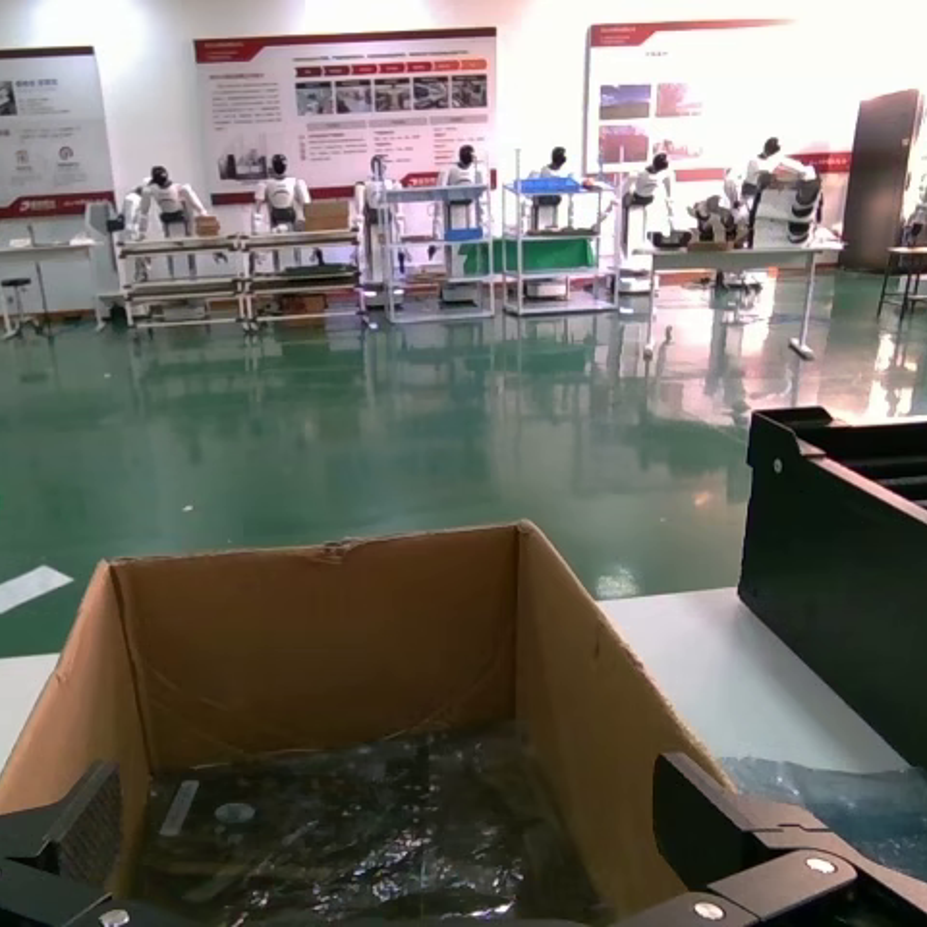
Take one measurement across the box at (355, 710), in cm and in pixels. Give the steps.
True size ≈ 24.6 cm
Edge pixels: (40, 698), (682, 723)
Size in pixels = √((682 − 40)² + (723 − 698)²) = 642 px
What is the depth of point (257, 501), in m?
3.04
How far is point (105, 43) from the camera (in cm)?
631.0
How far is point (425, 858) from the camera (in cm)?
37.0
